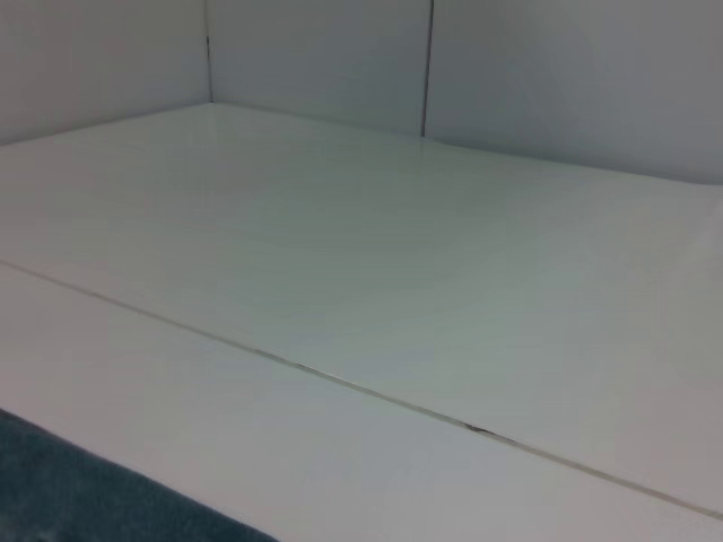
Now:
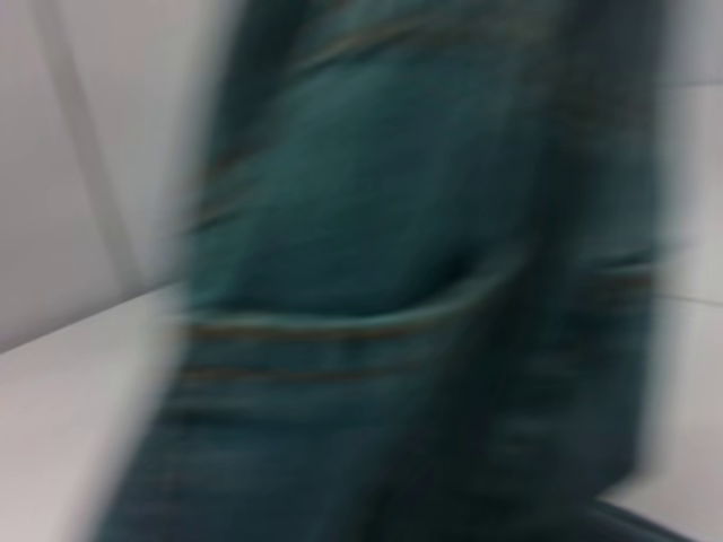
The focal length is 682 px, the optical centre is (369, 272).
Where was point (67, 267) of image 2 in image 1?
out of view
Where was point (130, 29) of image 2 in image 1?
out of view
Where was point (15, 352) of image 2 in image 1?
out of view
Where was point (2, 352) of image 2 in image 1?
out of view
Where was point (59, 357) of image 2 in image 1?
out of view
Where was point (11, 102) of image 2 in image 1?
out of view
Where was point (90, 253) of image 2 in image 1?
out of view
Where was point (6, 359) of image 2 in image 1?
out of view
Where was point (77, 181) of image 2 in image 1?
out of view
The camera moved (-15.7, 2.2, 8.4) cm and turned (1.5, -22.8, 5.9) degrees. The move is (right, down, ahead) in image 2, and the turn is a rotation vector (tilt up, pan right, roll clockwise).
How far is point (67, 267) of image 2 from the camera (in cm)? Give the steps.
Same point in image 1: out of view, so can't triangulate
Estimated depth ≈ 61.2 cm
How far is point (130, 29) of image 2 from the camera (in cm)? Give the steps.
Same point in image 1: out of view, so can't triangulate
Estimated depth ≈ 57.9 cm
